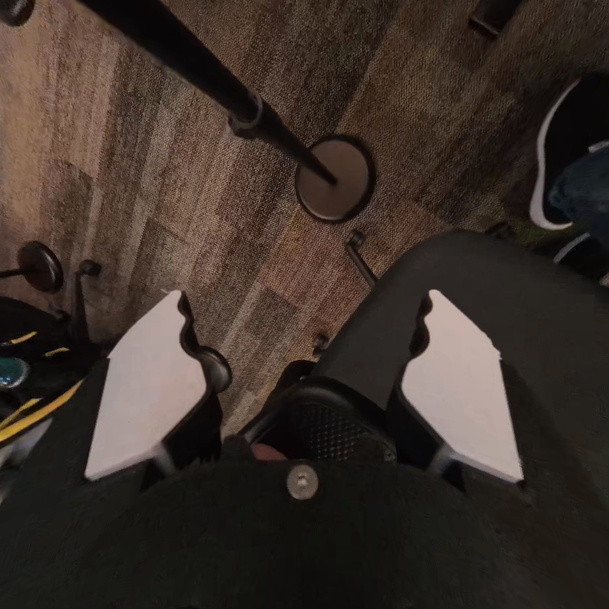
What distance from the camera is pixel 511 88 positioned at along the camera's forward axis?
0.624 m

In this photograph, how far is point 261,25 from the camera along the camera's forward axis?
0.713 m

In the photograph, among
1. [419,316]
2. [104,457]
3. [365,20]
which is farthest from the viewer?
[365,20]

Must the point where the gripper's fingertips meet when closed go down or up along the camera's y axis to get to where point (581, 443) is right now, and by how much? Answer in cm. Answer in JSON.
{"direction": "down", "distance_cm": 15.5}

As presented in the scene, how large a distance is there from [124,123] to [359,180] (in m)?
0.859

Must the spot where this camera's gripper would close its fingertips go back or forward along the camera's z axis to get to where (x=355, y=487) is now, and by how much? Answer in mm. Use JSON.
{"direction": "back", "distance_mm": 95}

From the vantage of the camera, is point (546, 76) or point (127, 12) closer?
point (127, 12)

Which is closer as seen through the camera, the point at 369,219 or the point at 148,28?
the point at 148,28

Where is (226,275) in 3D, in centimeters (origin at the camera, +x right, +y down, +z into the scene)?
(-30.6, -11.5, 99.9)

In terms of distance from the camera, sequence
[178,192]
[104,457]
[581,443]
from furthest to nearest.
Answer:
[178,192] → [581,443] → [104,457]

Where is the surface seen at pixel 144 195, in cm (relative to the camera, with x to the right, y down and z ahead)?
(-60.9, -41.7, 97.5)

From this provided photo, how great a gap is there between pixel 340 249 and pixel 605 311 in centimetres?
65.4

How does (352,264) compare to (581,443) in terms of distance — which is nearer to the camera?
(581,443)

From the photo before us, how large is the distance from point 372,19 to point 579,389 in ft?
2.975

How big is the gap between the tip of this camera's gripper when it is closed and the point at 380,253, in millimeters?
745

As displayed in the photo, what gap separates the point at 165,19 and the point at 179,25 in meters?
0.011

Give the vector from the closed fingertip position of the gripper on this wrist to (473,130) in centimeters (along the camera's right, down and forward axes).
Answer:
(44.3, -44.4, 52.7)

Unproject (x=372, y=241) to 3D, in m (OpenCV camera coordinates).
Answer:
(0.218, -0.202, 0.822)

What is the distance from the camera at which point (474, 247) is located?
0.286 metres

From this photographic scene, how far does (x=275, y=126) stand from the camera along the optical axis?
0.289 meters

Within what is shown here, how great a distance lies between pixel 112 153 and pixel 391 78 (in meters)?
0.988

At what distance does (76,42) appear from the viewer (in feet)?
2.808

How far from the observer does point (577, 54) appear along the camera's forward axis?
0.578 meters

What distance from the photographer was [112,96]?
884mm

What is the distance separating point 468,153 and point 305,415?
0.836 m

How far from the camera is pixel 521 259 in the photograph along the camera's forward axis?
274mm

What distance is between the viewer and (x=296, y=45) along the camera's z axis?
707mm
